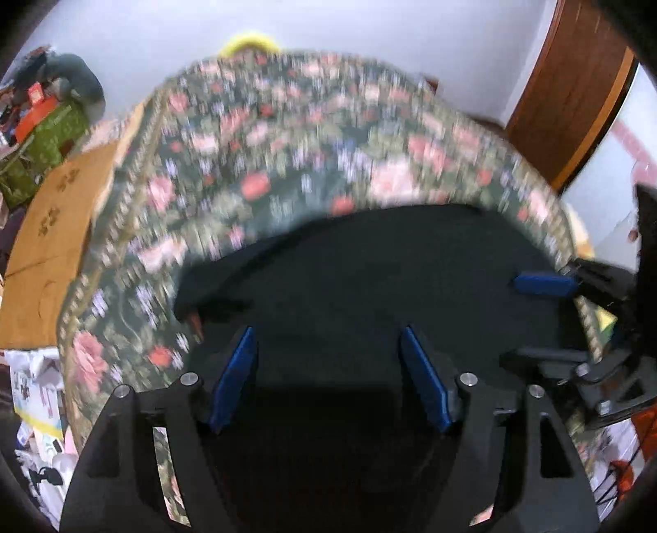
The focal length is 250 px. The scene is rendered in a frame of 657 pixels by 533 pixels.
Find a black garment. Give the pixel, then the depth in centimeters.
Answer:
(370, 267), 14.9 centimeters

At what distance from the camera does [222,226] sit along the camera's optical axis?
196 millimetres

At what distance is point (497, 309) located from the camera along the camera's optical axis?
13.4cm

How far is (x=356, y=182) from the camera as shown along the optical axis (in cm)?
20.7

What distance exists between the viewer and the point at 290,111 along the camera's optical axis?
378 millimetres

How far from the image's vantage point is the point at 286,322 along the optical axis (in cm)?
12.9

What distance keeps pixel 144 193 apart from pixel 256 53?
0.45 metres

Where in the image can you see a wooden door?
(575, 90)

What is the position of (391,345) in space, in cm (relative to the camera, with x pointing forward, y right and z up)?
(12.9, 3.4, -4.4)

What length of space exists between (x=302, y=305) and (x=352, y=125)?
0.692 ft

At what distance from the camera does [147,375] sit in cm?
15.4

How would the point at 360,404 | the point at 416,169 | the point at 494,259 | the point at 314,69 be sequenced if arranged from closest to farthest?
the point at 360,404 < the point at 494,259 < the point at 416,169 < the point at 314,69

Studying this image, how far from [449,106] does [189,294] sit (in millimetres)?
676

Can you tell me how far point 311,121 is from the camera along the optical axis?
24.9cm

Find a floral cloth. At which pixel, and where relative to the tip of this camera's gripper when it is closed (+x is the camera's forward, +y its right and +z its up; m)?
(255,156), offset (0.116, -0.080, 0.152)

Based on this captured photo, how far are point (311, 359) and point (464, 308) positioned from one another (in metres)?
0.10

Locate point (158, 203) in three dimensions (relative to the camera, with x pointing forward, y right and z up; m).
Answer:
(0.286, -0.239, 0.086)

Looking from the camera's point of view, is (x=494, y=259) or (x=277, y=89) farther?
(x=277, y=89)

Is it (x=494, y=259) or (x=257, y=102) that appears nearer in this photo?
(x=494, y=259)

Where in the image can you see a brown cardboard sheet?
(49, 246)

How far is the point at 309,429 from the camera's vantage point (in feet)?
0.35
